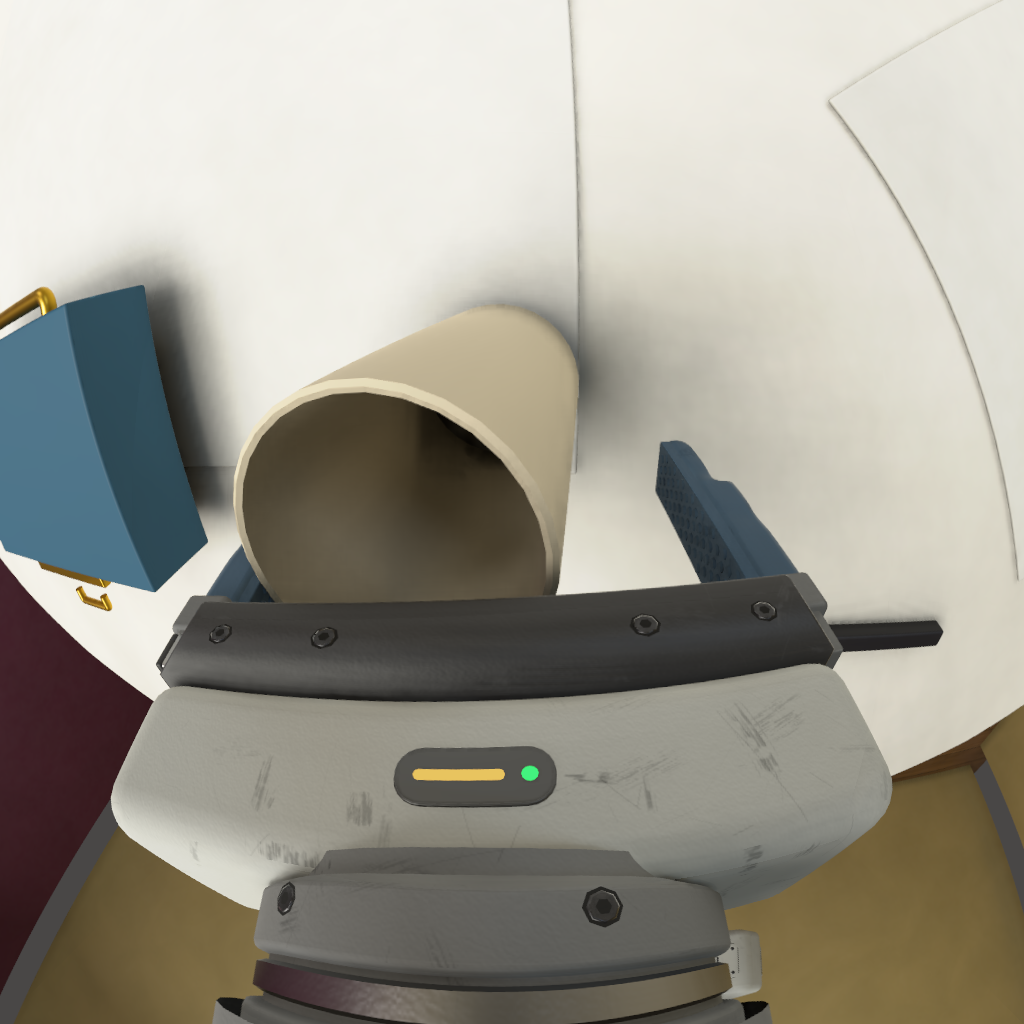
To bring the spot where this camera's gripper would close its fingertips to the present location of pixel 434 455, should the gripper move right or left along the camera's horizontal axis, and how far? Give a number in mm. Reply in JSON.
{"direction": "left", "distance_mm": 28}

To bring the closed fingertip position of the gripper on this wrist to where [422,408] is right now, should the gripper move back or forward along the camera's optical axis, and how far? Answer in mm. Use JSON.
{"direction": "forward", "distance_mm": 47}

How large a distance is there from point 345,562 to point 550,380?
0.252 ft

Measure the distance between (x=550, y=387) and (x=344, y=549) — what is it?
0.241 feet

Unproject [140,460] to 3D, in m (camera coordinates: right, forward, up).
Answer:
(-0.196, 0.202, 0.027)

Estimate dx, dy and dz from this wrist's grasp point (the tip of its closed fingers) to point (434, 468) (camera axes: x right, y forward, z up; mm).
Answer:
(-27, 33, 5)

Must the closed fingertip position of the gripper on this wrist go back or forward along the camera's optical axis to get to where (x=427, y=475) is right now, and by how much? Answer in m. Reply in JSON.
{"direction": "forward", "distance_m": 0.026}

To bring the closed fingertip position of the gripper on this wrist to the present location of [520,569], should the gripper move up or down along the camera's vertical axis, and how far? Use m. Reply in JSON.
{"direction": "down", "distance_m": 0.028}

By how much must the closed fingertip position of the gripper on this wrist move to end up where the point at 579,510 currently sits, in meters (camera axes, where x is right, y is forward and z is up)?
(0.039, 0.081, -0.012)

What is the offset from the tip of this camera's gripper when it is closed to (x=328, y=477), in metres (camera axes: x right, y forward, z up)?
(-0.048, -0.029, -0.003)

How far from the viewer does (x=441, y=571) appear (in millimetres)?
146

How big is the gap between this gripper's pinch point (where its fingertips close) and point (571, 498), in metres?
0.086

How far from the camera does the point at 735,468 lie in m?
0.219

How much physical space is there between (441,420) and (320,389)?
14.9 cm

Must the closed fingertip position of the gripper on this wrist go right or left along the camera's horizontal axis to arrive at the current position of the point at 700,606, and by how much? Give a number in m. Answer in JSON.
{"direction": "right", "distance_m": 0.036}

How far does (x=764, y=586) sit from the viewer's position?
0.075 m

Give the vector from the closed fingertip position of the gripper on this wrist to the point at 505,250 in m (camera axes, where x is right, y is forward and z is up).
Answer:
(0.002, 0.022, 0.098)

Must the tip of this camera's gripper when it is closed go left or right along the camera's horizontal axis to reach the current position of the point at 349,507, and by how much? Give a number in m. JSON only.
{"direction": "left", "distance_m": 0.045}

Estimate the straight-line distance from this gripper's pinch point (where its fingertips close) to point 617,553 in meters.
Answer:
0.114

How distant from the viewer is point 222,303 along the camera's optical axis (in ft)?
0.693
